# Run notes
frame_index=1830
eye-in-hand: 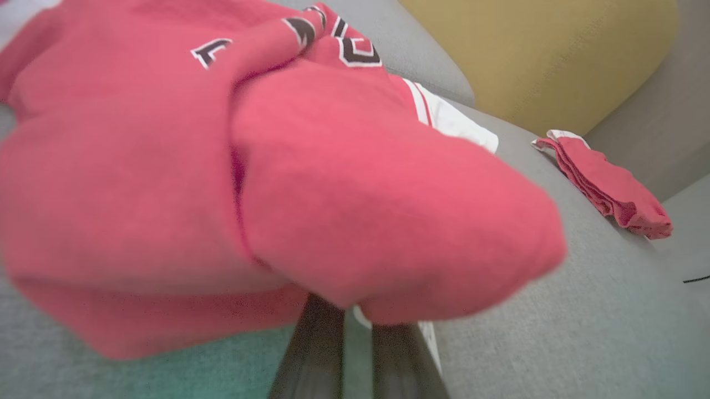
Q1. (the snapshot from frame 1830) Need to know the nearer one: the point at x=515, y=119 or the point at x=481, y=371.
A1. The point at x=481, y=371

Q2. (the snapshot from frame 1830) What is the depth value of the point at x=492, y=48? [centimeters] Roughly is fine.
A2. 63 centimetres

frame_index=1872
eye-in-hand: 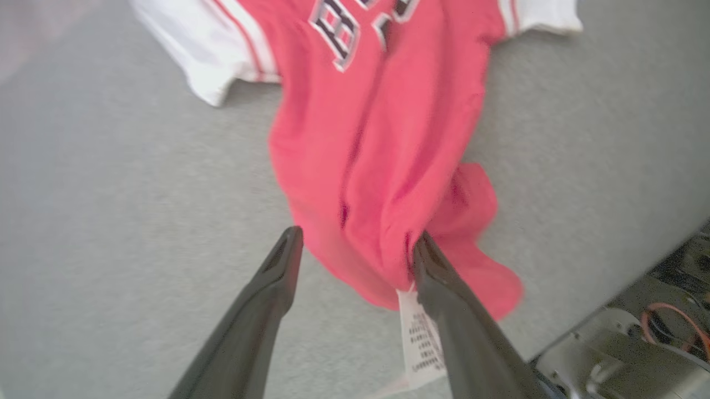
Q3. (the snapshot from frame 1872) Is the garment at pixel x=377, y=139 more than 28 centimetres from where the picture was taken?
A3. No

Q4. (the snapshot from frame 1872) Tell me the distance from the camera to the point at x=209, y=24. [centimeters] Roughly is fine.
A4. 19 centimetres

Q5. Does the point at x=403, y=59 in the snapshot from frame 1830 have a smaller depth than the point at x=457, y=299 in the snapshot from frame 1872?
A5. No

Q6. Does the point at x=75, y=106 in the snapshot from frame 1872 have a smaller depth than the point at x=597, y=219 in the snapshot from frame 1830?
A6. Yes

